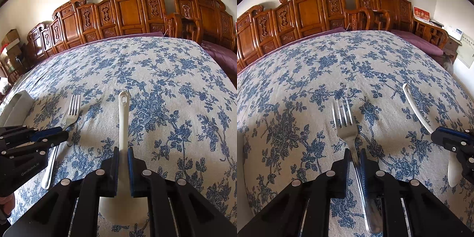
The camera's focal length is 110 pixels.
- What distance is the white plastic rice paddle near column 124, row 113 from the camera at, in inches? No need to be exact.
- about 6 in
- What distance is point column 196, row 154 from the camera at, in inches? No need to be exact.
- about 4 in
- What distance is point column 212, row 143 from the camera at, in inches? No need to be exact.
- about 4 in
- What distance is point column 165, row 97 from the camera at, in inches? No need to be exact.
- about 7 in
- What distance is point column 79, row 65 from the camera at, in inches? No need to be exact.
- about 13 in
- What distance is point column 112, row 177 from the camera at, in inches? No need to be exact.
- about 3 in
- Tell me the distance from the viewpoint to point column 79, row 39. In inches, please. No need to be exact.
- about 40 in
